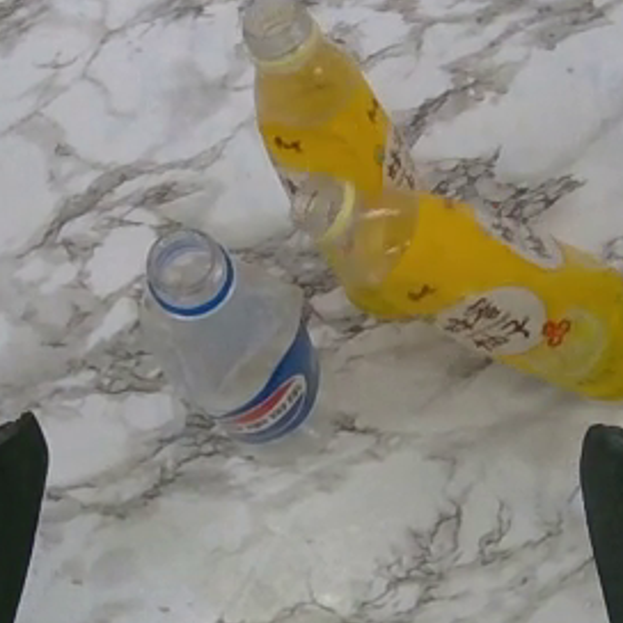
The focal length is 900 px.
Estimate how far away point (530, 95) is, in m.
0.584
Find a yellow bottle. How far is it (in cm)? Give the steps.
Pixel: (507, 289)
Edges: (453, 337), (505, 224)
Size in pixels = √((505 − 453)² + (337 − 224)²) = 124 px
Actual size ≈ 5.8 cm
Depth = focal length × actual size / size in pixels = 900 × 5.8 / 124 = 42.1 cm
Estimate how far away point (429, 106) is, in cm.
59.0
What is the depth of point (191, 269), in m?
0.323
